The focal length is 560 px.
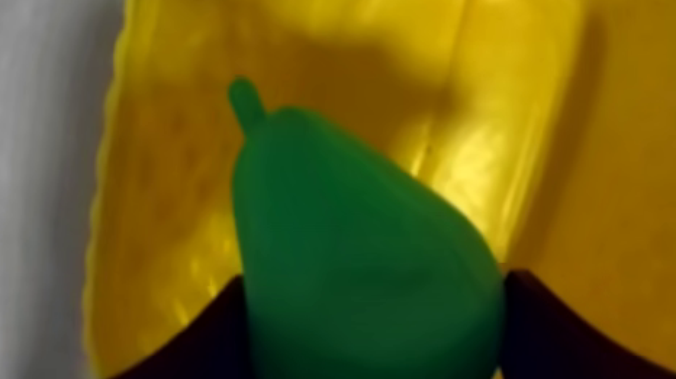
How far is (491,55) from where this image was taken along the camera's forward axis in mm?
240

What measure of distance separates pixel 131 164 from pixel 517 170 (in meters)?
0.168

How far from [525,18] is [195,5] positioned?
144mm

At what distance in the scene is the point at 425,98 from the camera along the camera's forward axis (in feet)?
0.813

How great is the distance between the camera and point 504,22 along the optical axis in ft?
0.774

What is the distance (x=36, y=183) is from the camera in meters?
0.286

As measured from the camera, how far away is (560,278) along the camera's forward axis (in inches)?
8.95

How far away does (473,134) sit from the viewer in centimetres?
24.8

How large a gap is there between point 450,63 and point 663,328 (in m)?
0.145

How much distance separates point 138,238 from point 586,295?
16.9 centimetres

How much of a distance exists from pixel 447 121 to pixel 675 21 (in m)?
0.112

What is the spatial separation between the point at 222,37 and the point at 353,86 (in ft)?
0.241

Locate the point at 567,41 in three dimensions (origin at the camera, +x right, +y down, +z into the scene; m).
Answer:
(0.103, -0.066, 0.231)

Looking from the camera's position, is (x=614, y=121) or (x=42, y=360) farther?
(x=42, y=360)

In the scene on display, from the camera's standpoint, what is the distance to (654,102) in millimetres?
182

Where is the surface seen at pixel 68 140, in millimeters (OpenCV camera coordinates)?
(-146, -25, 278)

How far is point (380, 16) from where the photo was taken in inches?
9.52

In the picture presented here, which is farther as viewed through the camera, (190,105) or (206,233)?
(206,233)

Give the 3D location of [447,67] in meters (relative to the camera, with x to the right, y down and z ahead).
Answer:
(0.049, -0.054, 0.244)

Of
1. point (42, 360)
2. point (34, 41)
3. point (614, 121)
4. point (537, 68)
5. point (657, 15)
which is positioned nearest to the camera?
point (657, 15)

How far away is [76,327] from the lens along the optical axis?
301 millimetres

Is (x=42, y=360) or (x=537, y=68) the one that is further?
(x=42, y=360)

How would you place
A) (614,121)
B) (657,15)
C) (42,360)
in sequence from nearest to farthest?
1. (657,15)
2. (614,121)
3. (42,360)
